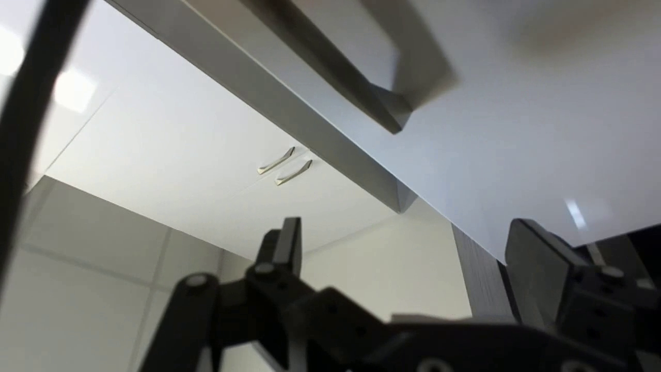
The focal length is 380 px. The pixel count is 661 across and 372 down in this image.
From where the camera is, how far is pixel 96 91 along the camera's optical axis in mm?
1010

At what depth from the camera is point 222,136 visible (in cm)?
113.7

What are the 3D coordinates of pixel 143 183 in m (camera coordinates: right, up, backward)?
(-0.670, 0.010, -1.361)

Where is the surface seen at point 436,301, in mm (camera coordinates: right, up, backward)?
(363, -395, -1301)

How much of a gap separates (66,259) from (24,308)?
0.247 m

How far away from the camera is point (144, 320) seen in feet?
6.237

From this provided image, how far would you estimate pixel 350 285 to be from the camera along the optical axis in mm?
1574

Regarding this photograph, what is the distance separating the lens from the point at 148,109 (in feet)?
3.467

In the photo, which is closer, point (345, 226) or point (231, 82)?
point (231, 82)

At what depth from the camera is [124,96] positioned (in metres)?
1.020

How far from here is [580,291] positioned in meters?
0.101

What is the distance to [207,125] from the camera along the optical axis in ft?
3.611

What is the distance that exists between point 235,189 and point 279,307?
1310mm

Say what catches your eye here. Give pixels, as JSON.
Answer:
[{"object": "handle", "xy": [331, 62]}]

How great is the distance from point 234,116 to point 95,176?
0.641 m

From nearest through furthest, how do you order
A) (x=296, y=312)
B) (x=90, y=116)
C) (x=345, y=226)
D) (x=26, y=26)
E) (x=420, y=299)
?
1. (x=296, y=312)
2. (x=26, y=26)
3. (x=90, y=116)
4. (x=420, y=299)
5. (x=345, y=226)

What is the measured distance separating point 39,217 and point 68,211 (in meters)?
0.120

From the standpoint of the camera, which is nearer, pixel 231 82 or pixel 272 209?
pixel 231 82
